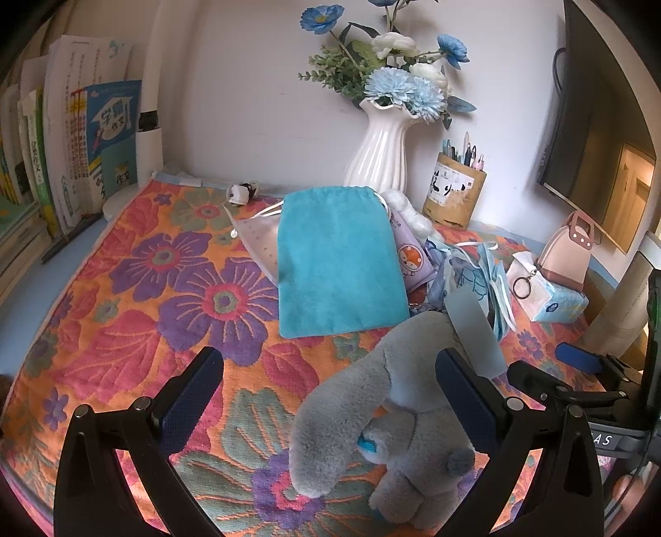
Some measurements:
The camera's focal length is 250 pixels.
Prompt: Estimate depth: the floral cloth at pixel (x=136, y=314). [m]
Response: Close to 0.158m.

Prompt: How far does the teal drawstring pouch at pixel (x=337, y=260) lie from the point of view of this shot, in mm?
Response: The teal drawstring pouch at pixel (x=337, y=260) sits about 210mm away.

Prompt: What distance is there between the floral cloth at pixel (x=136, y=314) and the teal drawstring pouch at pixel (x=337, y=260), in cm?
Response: Best guess: 17.2cm.

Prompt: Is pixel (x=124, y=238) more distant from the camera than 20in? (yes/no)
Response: no

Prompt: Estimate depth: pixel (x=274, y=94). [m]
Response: Depth: 0.328m.

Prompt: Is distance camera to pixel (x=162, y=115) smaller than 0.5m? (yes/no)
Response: yes

